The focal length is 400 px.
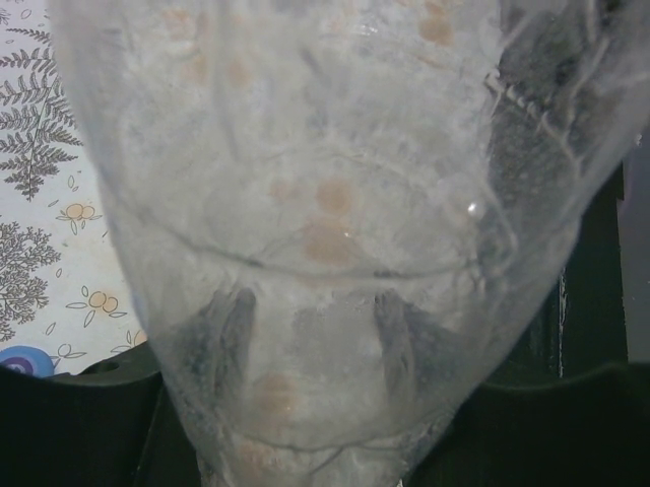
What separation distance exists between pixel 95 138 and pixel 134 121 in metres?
0.029

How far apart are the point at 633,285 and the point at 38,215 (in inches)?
17.11

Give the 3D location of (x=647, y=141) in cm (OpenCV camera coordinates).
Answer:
(31.3, -10.0, 37.3)

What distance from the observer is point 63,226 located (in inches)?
9.59

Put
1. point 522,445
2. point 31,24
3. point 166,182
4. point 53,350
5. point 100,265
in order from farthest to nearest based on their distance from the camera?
point 31,24
point 166,182
point 100,265
point 53,350
point 522,445

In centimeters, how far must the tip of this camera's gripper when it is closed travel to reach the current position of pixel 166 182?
16.9

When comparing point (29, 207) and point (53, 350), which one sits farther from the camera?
point (29, 207)

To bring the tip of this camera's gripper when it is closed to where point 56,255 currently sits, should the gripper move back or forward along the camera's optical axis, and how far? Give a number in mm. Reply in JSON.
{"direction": "forward", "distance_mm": 87}

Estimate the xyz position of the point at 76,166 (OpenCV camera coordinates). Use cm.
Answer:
(-15.8, -5.3, 26.0)

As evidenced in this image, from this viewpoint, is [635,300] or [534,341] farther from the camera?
[635,300]

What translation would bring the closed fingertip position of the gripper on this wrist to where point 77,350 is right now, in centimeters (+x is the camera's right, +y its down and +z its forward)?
(-13.2, 4.0, 7.0)

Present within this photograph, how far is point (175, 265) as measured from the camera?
25.0cm

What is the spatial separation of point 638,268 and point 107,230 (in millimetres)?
404

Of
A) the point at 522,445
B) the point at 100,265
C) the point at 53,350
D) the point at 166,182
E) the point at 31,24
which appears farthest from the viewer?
the point at 31,24

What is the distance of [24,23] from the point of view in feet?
0.964

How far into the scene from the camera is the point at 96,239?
0.245 meters

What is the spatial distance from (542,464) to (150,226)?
26.2 cm

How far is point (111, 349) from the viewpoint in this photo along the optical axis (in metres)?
0.223

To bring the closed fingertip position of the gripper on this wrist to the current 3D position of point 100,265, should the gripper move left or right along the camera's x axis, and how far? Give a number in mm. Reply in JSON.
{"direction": "left", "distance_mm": 130}

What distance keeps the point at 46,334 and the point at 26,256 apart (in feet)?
0.163

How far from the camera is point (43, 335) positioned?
0.219 meters

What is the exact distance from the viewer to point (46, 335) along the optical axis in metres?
0.219

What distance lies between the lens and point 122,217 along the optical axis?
0.857ft

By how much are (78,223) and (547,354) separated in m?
0.326

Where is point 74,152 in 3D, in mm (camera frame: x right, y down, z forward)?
(-162, -63, 263)

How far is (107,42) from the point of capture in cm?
30.5
